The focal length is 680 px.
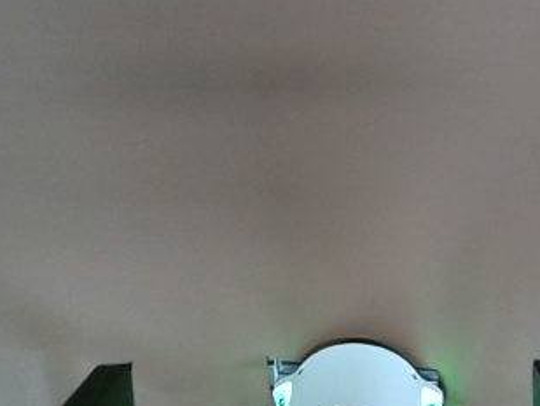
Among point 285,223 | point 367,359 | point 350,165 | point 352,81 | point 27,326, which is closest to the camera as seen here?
point 352,81

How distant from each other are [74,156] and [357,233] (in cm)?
28.1

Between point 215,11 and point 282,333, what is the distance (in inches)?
13.88

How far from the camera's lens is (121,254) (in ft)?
2.400

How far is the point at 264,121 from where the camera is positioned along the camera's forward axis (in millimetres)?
624

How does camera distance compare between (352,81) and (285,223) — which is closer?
(352,81)

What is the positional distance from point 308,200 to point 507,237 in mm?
197

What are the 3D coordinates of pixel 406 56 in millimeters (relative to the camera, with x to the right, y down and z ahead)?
(117, -126, 566)

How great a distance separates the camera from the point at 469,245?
65.2 cm

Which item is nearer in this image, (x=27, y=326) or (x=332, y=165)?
(x=332, y=165)

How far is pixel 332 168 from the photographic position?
63.6cm

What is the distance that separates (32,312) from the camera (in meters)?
0.794

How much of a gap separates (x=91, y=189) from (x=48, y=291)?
145 millimetres

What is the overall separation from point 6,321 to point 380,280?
1.361 feet

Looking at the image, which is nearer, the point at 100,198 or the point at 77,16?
the point at 77,16

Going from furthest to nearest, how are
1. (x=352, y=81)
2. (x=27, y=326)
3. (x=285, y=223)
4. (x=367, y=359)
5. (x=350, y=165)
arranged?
(x=27, y=326), (x=367, y=359), (x=285, y=223), (x=350, y=165), (x=352, y=81)

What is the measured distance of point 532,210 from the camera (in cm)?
62.0

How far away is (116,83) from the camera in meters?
0.632

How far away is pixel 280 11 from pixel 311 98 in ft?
0.273

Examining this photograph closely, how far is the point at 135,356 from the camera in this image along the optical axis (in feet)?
2.636

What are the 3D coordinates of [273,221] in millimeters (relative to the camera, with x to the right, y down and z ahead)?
(5, 17, 678)

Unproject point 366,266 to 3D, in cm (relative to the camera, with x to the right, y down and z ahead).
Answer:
(9.8, 6.4, 68.6)

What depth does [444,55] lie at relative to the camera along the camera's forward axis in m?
0.558
